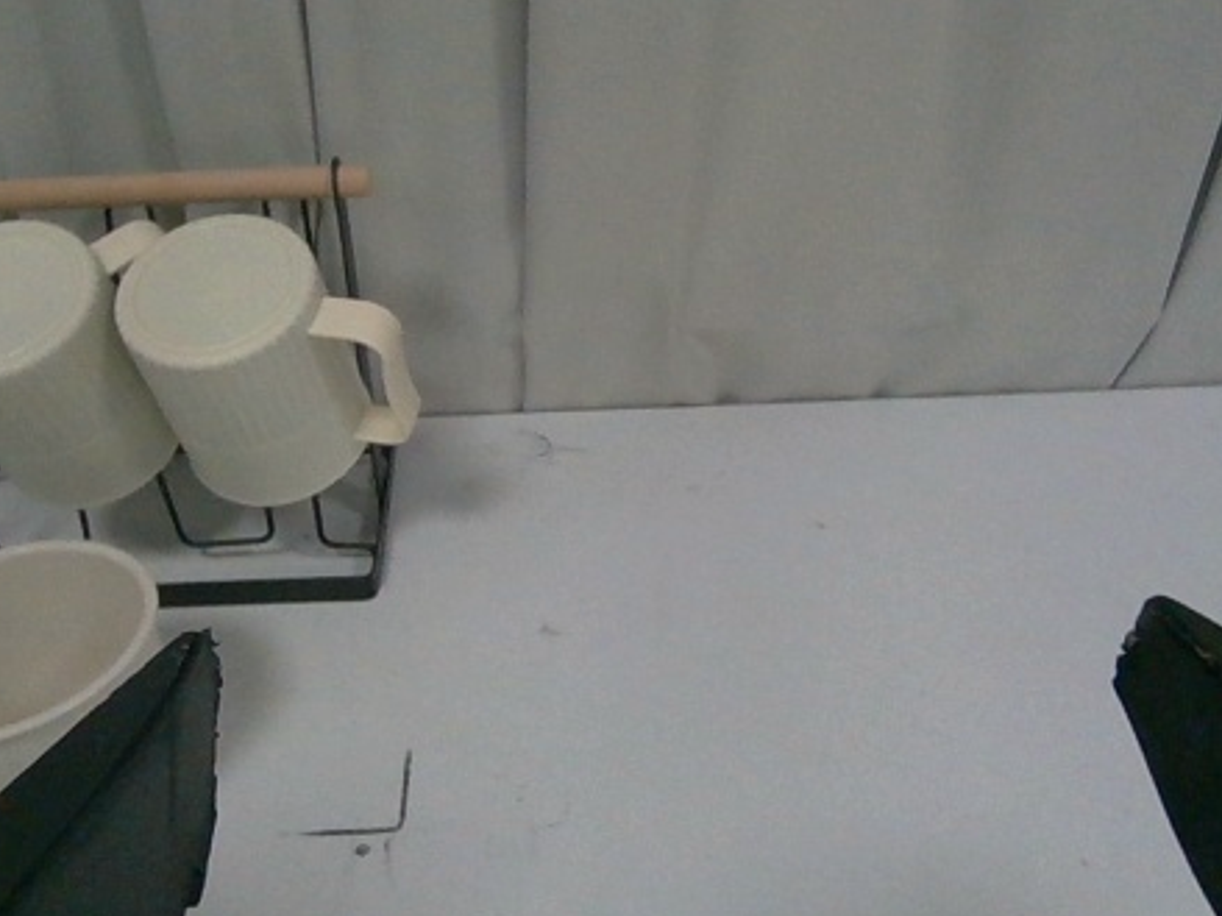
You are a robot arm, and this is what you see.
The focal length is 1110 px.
1. Edge to edge, how wide is the cup at pixel x=240, y=346? No need to be exact. Spell it out.
Eight centimetres.
2. Give me a length estimate for the cup at pixel x=240, y=346. No need to be exact. Spell it out.
Twelve centimetres.
3. Estimate the distance between the camera and the cup at pixel x=240, y=346. No need to be exact. Spell it out.
Thirty-nine centimetres.
